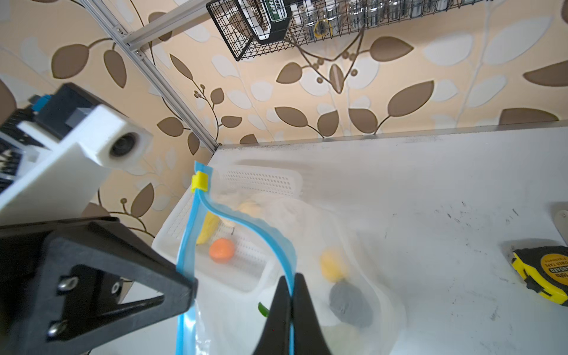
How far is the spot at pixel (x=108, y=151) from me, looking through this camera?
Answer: 12.3 cm.
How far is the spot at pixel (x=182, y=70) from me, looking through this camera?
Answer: 64.7 cm.
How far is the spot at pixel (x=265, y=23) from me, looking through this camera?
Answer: 33.2 cm.
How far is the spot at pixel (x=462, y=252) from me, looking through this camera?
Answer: 34.9 cm.
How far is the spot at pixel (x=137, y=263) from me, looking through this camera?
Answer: 11.8 cm.
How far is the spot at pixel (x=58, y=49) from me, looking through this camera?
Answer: 50.0 cm.
